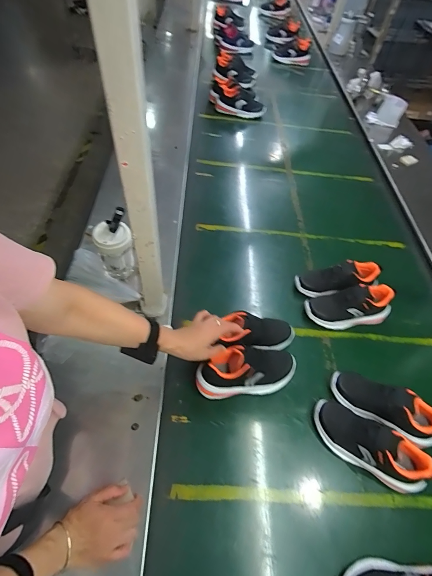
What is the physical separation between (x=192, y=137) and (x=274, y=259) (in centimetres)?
74.2

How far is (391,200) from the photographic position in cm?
111.1

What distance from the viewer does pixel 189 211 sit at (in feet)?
3.379

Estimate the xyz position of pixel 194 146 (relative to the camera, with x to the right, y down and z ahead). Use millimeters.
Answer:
(-90, -579, 1264)

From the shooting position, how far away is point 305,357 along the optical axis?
0.760 m

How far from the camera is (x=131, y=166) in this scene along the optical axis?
1.410 feet

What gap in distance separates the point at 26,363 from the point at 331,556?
2.100 ft

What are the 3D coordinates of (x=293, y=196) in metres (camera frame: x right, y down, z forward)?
(0.292, -0.346, 1.161)

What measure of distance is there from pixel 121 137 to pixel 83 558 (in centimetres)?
61.1

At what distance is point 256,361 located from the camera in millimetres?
689

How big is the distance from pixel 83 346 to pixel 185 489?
37.2cm

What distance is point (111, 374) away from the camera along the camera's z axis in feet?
2.238

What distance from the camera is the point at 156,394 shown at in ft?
2.151

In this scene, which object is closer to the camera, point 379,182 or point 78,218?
point 379,182

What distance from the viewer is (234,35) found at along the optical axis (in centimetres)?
188.0

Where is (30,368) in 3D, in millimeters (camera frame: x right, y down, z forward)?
(-195, 84, 323)

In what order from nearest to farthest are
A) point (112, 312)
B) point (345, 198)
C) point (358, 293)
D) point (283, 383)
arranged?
point (112, 312) < point (283, 383) < point (358, 293) < point (345, 198)

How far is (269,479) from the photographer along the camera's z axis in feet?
1.976

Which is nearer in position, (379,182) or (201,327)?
(201,327)

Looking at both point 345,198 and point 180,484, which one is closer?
point 180,484

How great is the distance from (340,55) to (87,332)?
2430mm

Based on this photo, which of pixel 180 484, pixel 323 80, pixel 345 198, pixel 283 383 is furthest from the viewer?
pixel 323 80

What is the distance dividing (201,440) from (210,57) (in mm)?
2175
